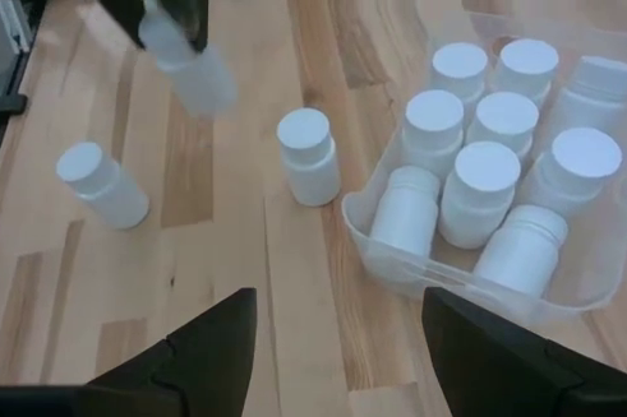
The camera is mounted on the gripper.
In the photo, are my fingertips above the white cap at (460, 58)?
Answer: no
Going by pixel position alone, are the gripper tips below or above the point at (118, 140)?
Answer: below
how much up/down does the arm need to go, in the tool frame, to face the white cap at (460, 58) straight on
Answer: up by 0.068 m
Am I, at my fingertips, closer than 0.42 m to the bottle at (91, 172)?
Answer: yes
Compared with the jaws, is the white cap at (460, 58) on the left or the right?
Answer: right
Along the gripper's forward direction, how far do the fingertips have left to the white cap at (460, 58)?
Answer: 0.210 m
